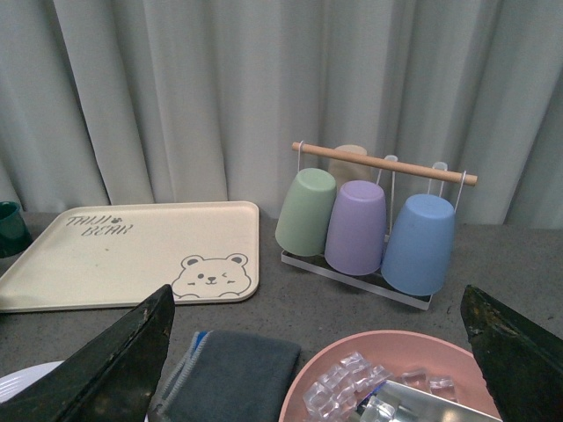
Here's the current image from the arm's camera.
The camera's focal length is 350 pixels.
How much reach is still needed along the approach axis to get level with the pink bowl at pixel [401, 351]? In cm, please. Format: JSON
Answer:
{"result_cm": 13.8}
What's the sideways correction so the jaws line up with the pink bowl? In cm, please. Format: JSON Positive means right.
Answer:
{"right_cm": 10.1}
